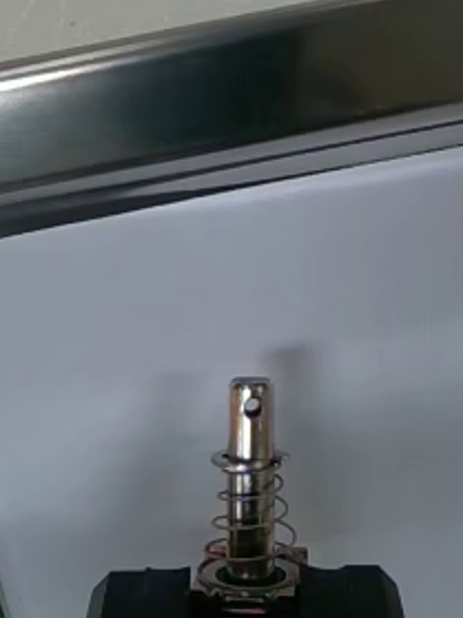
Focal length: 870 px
<question>What's the range from the camera to the metal tray at pixel column 291, row 63 (millimeters)?</question>
<answer>81 millimetres</answer>
<question>How far would I have to move to get from the metal tray at pixel column 291, row 63 to the spot at pixel column 52, row 149 in a straight line (millimeters)?</question>
<answer>24 millimetres</answer>
<question>Does the camera see the spot at pixel column 52, row 149 from a shorter distance than the spot at pixel column 80, row 608? (Y/N)</question>
<answer>Y</answer>
<question>Guess how far the spot at pixel column 238, row 275 is from the lens. Measure in millimeters.</question>
<answer>119 millimetres</answer>
<question>Next, the distance between the spot at pixel column 191, row 5 and the spot at pixel column 129, row 209. Measure in millimeters.</question>
<answer>28 millimetres</answer>
<question>How much distance separates the camera from the spot at pixel column 120, row 302 (millimeters)?</question>
<answer>119 millimetres</answer>
